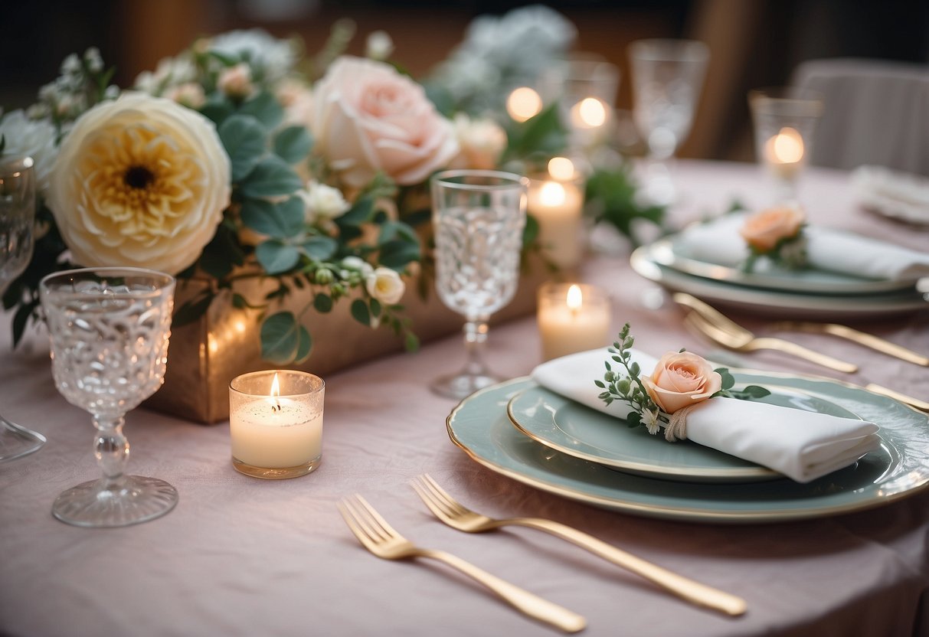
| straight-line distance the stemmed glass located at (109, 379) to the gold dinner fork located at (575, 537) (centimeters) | 27.4 |
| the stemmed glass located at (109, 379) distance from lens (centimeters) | 80.3 |
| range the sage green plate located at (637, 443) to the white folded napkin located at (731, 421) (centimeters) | 6.0 |
